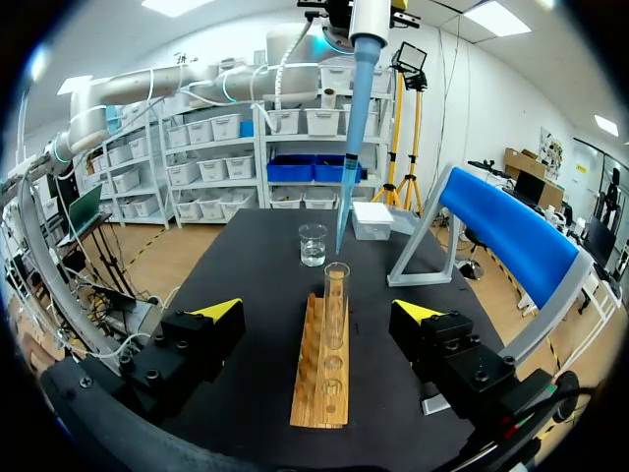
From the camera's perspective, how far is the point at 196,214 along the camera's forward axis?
2.016 meters

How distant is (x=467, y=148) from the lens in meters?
2.088

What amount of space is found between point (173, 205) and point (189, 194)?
1.024ft

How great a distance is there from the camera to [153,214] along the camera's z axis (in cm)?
220.7

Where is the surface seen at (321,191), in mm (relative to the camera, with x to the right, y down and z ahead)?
(34, -422, 2220)

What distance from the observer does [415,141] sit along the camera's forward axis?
1732 millimetres

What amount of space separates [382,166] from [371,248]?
1.859m

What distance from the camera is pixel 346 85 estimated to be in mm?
1456

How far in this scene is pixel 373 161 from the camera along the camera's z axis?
2270mm

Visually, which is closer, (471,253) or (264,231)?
(264,231)

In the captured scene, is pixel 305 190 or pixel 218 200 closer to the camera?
pixel 218 200

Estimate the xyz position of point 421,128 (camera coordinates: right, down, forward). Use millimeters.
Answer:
(1209, -1203, 2024)

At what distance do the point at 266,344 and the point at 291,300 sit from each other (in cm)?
11.0

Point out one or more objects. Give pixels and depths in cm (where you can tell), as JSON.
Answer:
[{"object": "beaker", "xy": [313, 243]}, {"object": "test tube", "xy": [336, 303], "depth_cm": 18.8}]

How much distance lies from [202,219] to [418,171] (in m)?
2.614

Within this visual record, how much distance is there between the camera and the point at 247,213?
2.434 ft

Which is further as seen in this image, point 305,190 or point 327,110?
point 305,190

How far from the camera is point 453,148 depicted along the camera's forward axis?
6.946 feet
